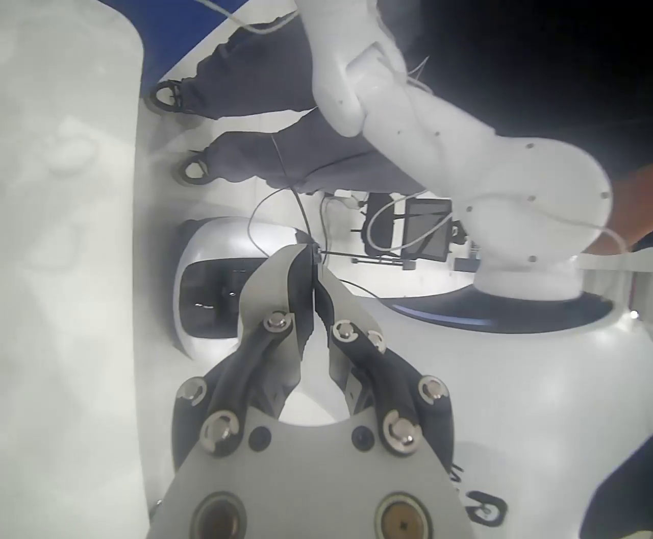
Distance of the surface at (453, 137) from the lens (cm)?
approx. 24.8 cm

Could you work out the distance between the surface at (334, 411) and the surface at (484, 491) (cm)?
approx. 20.4 cm

Along the viewing direction, how far away is the surface at (484, 491) (cm)?
approx. 17.3 cm

checking depth order, the surface at (334, 411) or the surface at (502, 325) nearer the camera?
the surface at (502, 325)

From the camera's point of view, is the surface at (520, 407) more than 9 cm away? Write 1 for yes and 0 for no.
1

What's the distance to the surface at (543, 304) from the camera position (cm)?
approx. 21.0 cm

Camera-to-surface at (81, 65) range (cm)?
approx. 28.5 cm

Please give distance of the surface at (543, 304) from the surface at (502, 325). Answer in cm.
approx. 4.5 cm

